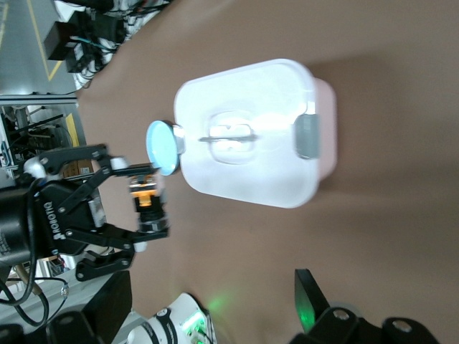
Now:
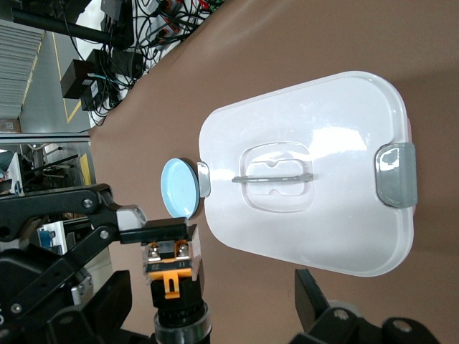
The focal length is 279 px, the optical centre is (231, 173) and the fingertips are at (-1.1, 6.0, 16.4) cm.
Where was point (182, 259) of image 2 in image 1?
[149, 185]
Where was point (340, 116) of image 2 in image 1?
[272, 93]
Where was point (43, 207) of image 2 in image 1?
[70, 156]
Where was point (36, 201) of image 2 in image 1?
[66, 153]
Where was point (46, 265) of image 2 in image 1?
[74, 188]
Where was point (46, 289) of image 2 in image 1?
[76, 200]
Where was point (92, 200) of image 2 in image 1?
[98, 152]
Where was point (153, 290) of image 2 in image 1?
[136, 202]
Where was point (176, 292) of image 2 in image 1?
[148, 202]
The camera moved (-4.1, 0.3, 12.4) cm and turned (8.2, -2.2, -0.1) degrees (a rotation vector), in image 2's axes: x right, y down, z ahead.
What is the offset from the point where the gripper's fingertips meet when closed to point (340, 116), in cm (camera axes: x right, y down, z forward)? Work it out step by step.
In image 1: (272, 93)
Lens distortion: small
Without the rotation = (272, 93) rotated by (-8.2, 2.2, 0.1) degrees = (282, 135)
Shift in x = 282 − 340 = -58 px
Pixels from centre = 282 − 231 = 51 px
Depth = (focal length × move right − pixels from centre × move ahead) / shift = (279 × (-4.1) − 51 × 12.4) / (-58) = (-1143.9 − 632.4) / (-58) = -1776.3 / (-58) = 30.6 cm
Right of the camera = (x − centre x) × depth / focal length = (340 − 231) × 30.6 / 279 = 12.0 cm
Down from the camera = (y − centre y) × depth / focal length = (116 − 173) × 30.6 / 279 = -6.3 cm
From the fingertips = (right, down, depth) − fingertips = (12.0, -6.3, 30.6) − (-1.1, 6.0, 16.4) = (13.1, -12.3, 14.2) cm
Would closing now pinch that exact spot? no
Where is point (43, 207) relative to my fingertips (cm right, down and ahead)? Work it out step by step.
In image 1: (70, 156)
Lens distortion: small
Without the rotation = (70, 156) rotated by (-8.2, 2.2, 0.1) degrees = (84, 196)
Shift in x = 84 − 43 = 41 px
Pixels from centre = 84 − 231 = -147 px
Depth = (focal length × move right − pixels from centre × move ahead) / shift = (279 × (-4.1) − (-147) × 12.4) / 41 = (-1143.9 − (-1822.8)) / 41 = 678.9 / 41 = 16.6 cm
Right of the camera = (x − centre x) × depth / focal length = (43 − 231) × 16.6 / 279 = -11.2 cm
Down from the camera = (y − centre y) × depth / focal length = (207 − 173) × 16.6 / 279 = 2.0 cm
From the fingertips = (right, down, depth) − fingertips = (-11.2, 2.0, 16.6) − (-1.1, 6.0, 16.4) = (-10.1, -4.0, 0.2) cm
Would closing now pinch that exact spot? no
